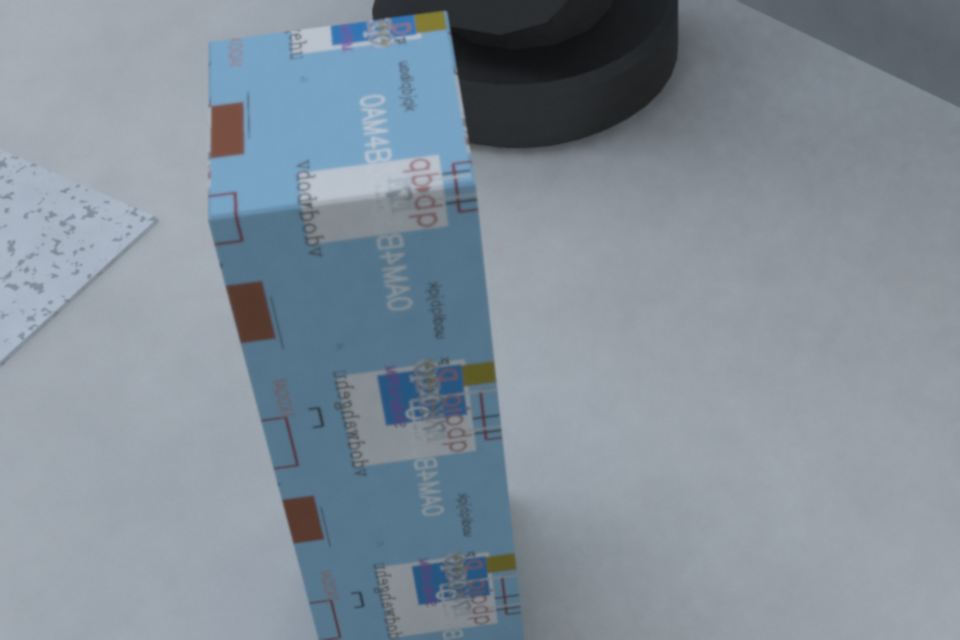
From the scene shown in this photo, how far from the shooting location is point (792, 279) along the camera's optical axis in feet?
2.183

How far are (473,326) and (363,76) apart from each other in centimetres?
7.1

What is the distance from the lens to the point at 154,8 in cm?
83.0

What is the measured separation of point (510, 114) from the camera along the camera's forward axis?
2.349 ft

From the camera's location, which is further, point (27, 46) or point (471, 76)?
point (27, 46)

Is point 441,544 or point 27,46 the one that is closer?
point 441,544

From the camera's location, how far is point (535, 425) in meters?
0.623

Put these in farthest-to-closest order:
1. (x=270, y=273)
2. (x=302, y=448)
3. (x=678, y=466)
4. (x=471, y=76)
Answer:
(x=471, y=76) → (x=678, y=466) → (x=302, y=448) → (x=270, y=273)

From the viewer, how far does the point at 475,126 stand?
0.725 meters

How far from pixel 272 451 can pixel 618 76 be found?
1.022 ft

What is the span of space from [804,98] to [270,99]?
372 millimetres

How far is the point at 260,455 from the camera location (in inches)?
24.54

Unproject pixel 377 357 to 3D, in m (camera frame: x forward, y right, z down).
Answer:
(0.442, -0.027, 0.010)

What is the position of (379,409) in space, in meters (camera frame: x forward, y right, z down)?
(0.456, -0.027, 0.024)

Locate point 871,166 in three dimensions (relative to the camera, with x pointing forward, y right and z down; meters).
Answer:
(0.708, 0.166, -0.065)

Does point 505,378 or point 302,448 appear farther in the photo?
point 505,378

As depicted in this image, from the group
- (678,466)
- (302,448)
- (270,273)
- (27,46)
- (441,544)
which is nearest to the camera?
(270,273)

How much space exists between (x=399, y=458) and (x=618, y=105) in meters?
0.299

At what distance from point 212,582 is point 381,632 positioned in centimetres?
8.2

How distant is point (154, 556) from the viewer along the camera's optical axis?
1.951ft

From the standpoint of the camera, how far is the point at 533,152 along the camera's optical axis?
73.1 cm

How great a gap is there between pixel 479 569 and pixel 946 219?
0.280m

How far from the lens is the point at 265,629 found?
1.868ft
